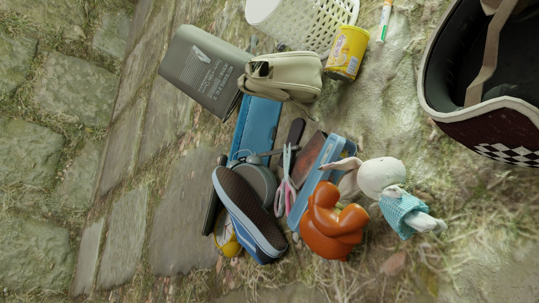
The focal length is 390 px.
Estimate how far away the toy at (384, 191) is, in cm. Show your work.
Edge pixels: (318, 167), (447, 227)
Physical span parallel to the image plane ≈ 22.3 cm
Span in pixels = sqrt((447 - 318)^2 + (227 - 167)^2) = 142 px
Depth = focal length * physical span / span in pixels = 390 * 22.3 / 142 = 61.2 cm
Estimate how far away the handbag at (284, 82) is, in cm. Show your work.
Edge pixels: (237, 84), (322, 84)
Physical span parallel to the image plane ≈ 17.8 cm
Span in pixels = 322 - 237 = 85 px
Depth = focal length * physical span / span in pixels = 390 * 17.8 / 85 = 81.7 cm
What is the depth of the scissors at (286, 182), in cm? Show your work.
Edge pixels: (290, 142), (277, 217)
Physical span parallel to the image plane ≈ 17.1 cm
Span in pixels = sqrt((290 - 277)^2 + (217 - 142)^2) = 76 px
Depth = focal length * physical span / span in pixels = 390 * 17.1 / 76 = 87.8 cm
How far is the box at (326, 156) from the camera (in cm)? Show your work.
Edge pixels: (345, 138), (293, 231)
Physical span parallel to the image plane ≈ 21.1 cm
Span in pixels = sqrt((345 - 293)^2 + (231 - 138)^2) = 107 px
Depth = focal length * physical span / span in pixels = 390 * 21.1 / 107 = 76.9 cm
